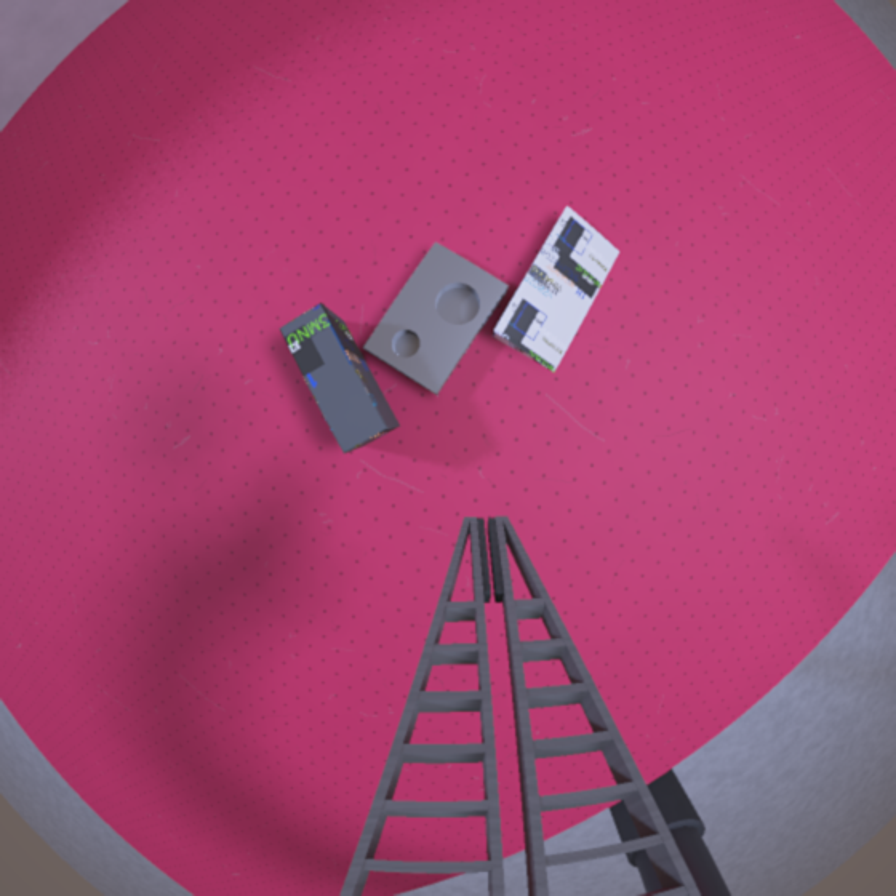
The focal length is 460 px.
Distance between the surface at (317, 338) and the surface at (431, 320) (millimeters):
74
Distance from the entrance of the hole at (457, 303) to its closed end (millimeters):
13
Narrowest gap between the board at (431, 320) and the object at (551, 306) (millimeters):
6
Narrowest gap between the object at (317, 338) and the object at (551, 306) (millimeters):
81
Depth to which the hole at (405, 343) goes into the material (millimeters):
16
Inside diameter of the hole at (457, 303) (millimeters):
28
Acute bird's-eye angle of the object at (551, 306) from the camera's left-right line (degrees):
60
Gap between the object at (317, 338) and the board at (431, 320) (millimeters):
4
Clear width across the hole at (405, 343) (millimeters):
18
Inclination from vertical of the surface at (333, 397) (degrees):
90
